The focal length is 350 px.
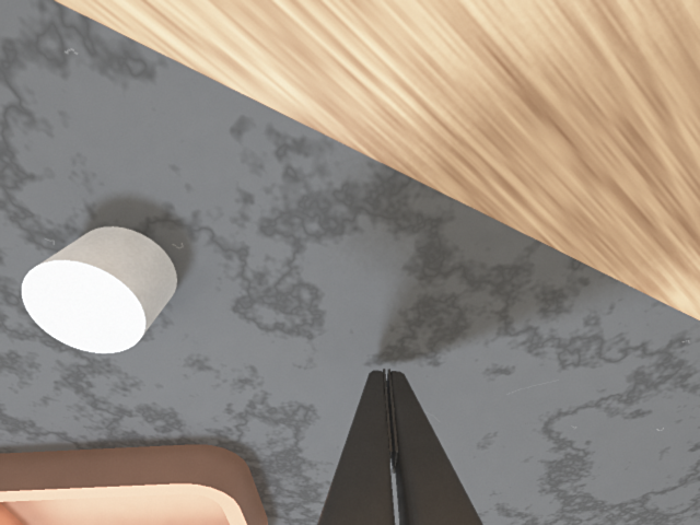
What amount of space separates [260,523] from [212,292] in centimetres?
10.9

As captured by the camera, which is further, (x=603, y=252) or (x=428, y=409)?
(x=428, y=409)

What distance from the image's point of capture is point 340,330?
0.099m

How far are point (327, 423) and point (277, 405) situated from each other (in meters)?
0.019

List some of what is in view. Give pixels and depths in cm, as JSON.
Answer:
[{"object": "cap", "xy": [101, 290], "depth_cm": 7.2}, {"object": "tray", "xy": [129, 479], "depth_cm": 11.5}]

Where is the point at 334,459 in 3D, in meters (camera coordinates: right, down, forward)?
(-0.006, 0.073, 0.129)

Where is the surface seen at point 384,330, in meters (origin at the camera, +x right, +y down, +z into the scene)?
(0.010, 0.019, 0.099)

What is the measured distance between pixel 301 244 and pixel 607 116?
7.1 cm

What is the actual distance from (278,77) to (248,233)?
0.114 ft

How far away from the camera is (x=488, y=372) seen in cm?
10.7

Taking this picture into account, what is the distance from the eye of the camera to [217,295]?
9.2cm

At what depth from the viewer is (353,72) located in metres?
0.067

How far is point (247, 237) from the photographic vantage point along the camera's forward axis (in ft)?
0.276

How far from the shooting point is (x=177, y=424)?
0.390 feet

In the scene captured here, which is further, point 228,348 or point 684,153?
point 228,348

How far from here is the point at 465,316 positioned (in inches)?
3.80

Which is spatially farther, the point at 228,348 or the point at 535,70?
the point at 228,348

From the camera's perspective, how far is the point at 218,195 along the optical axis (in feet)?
0.258
